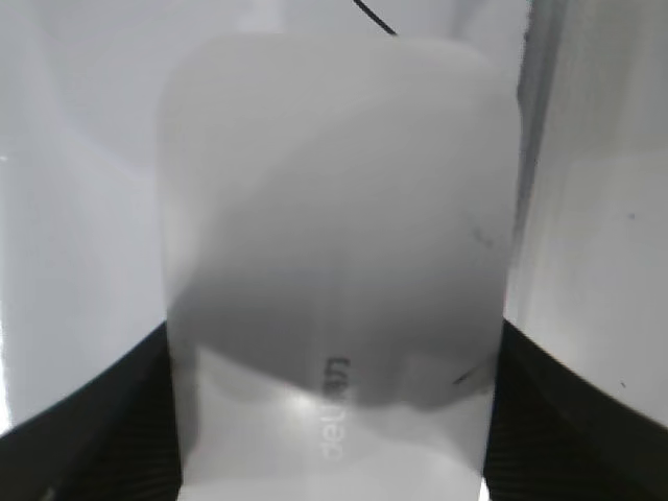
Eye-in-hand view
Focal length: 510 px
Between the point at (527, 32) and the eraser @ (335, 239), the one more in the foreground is the eraser @ (335, 239).
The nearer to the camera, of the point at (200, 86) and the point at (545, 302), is the point at (200, 86).
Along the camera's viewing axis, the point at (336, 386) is 3.6 inches out.
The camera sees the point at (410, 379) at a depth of 3.6 inches.
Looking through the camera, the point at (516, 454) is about 3.5 inches away.
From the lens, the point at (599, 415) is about 2.9 inches away.
